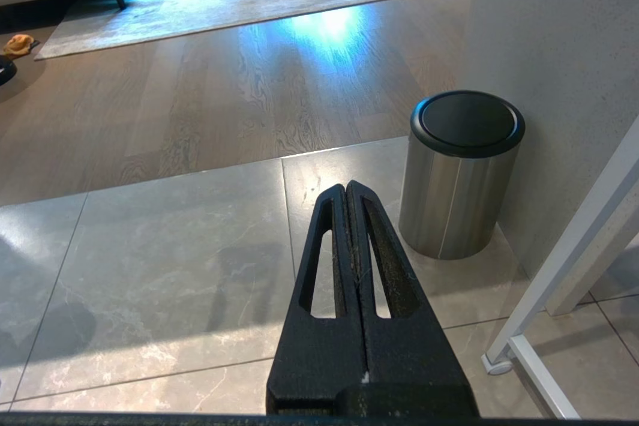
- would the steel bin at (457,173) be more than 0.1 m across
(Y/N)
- Y
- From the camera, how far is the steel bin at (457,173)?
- About 696 mm.
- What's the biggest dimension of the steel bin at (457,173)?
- Looks like 363 mm.
